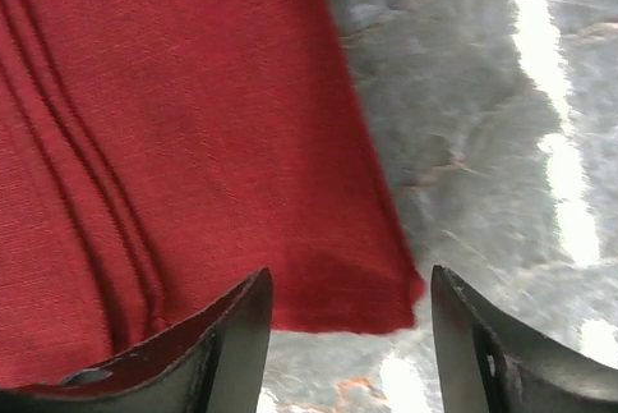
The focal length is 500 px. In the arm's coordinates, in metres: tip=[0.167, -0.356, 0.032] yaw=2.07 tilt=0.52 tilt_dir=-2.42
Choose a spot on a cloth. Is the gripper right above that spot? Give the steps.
Cloth: at (157, 141)
Spot straight below the gripper: (351, 278)
Error right in the image ≈ -0.064 m
Error up in the image ≈ 0.038 m
Image right, in the arm's axes = (cos(yaw), sin(yaw)) = (cos(2.07), sin(2.07)) = (-0.479, 0.878)
Image up, in the arm's axes = (-sin(yaw), cos(yaw)) = (-0.878, -0.479)
Move = error right × image right + error up × image up = -0.064 × (-0.479, 0.878) + 0.038 × (-0.878, -0.479) = (-0.003, -0.074) m
New position = tip + move = (0.167, -0.356) + (-0.003, -0.074) = (0.164, -0.430) m
Length of the move = √((-0.003)² + (-0.074)²) = 0.074 m
Lined up (within 0.02 m)? 0.074 ≥ 0.02, so no
